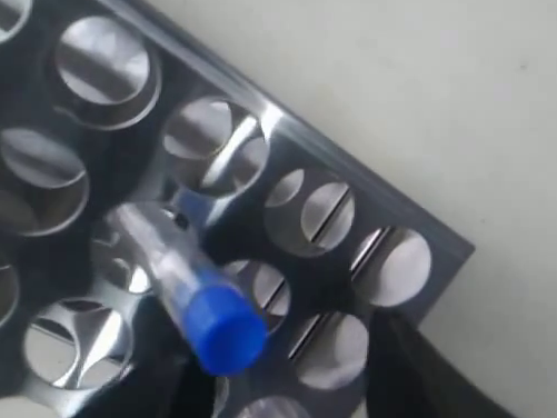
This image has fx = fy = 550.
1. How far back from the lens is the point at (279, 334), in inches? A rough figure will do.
about 5 in
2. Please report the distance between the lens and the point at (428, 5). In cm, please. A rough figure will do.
about 21 cm
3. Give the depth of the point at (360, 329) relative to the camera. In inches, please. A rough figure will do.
about 6 in
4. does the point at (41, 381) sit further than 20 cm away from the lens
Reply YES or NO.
NO
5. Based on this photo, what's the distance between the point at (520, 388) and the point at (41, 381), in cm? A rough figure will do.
about 24 cm
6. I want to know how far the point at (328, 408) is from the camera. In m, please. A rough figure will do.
about 0.14 m
